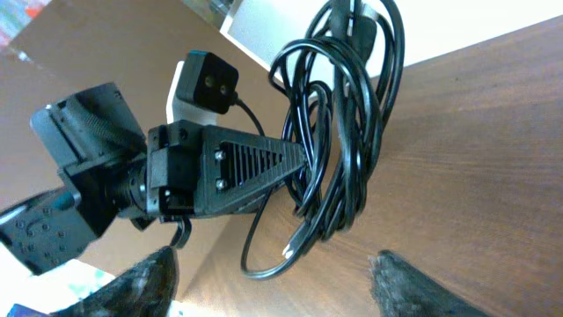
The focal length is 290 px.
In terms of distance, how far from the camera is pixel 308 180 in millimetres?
194

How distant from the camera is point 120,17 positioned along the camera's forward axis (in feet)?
2.73

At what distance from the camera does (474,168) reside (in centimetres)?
34.8

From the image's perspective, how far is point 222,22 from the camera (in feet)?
3.08

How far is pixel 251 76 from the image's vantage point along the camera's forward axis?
99.2 centimetres

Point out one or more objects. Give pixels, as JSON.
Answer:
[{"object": "cables", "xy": [347, 132]}]

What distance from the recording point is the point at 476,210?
317mm

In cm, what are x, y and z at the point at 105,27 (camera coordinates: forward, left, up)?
(81.7, 50.2, 37.7)

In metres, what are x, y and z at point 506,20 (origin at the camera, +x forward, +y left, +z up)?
(0.421, -0.338, 0.205)

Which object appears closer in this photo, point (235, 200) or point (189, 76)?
point (235, 200)

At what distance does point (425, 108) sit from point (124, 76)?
0.80 metres

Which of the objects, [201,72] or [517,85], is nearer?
[201,72]

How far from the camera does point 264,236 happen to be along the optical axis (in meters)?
0.70

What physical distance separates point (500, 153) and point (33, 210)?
0.48m

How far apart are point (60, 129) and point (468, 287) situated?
1.297 ft

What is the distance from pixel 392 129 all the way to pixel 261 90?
1.902ft

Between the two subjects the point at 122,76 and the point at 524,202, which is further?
the point at 122,76

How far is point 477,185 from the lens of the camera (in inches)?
13.10
